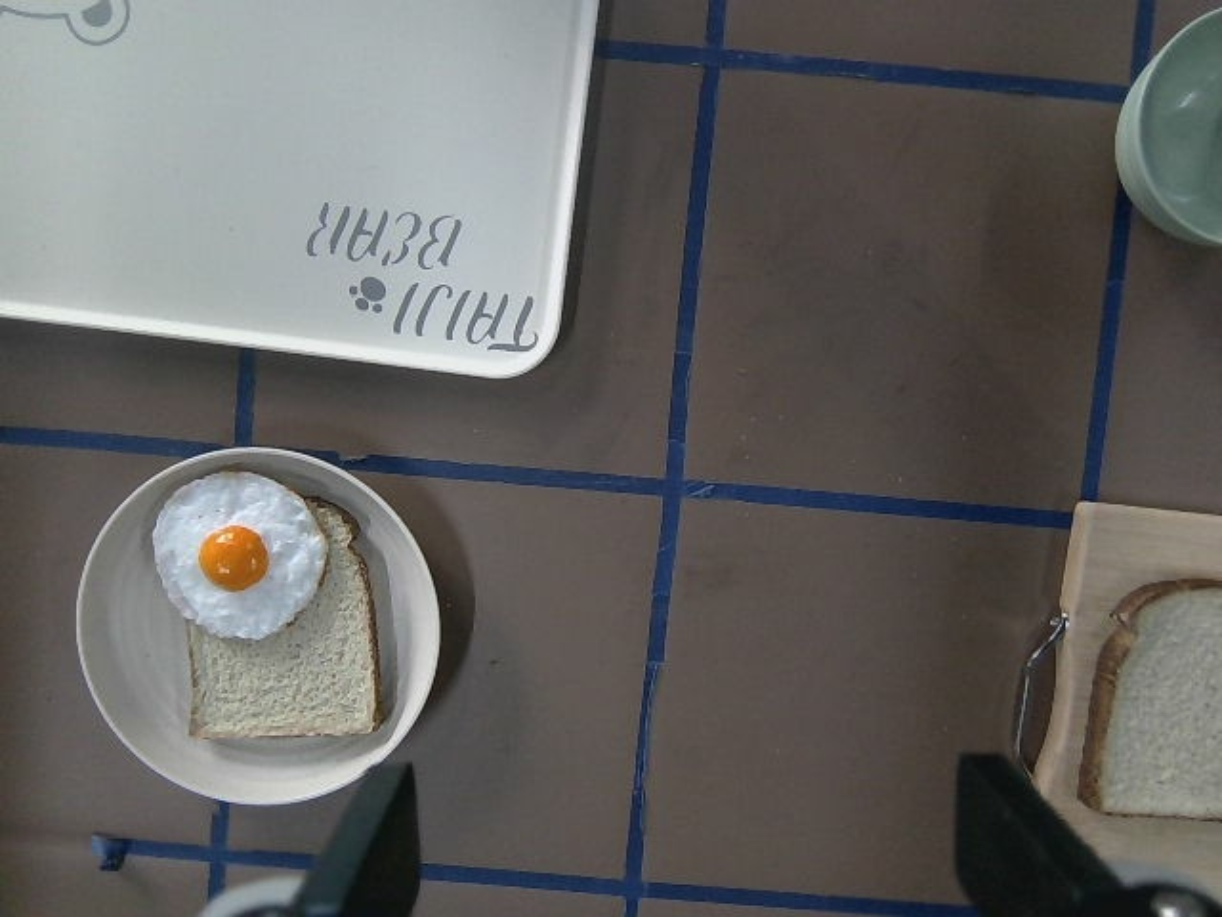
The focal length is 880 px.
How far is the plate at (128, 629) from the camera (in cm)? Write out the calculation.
Physical size ≈ 19.8 cm
Edges: (77, 626), (438, 626)
Size in pixels = 438 − 77 = 361 px
Distance from the camera = focal length × physical size / size in pixels = 880 × 19.8 / 361 = 48.3 cm
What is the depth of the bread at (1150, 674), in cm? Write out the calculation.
Physical size ≈ 13.0 cm
Edges: (1150, 585), (1150, 814)
Size in pixels = 814 − 585 = 229 px
Distance from the camera = focal length × physical size / size in pixels = 880 × 13.0 / 229 = 50.0 cm
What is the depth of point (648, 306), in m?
0.494
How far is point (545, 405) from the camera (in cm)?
49.8
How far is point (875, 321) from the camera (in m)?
0.495
